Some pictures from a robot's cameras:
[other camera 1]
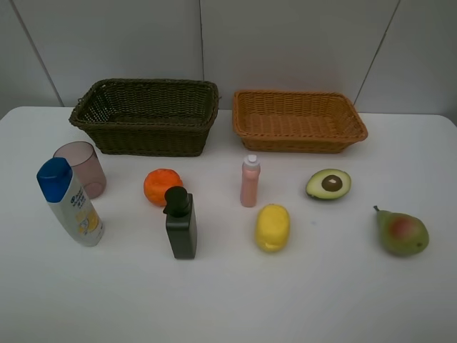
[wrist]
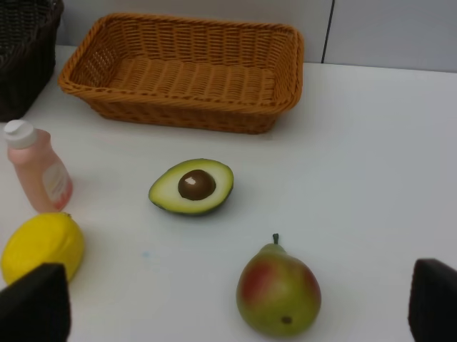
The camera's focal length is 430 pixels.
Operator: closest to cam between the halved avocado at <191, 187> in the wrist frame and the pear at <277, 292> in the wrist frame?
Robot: pear
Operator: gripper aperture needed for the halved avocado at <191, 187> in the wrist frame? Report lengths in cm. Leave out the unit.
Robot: 9.0
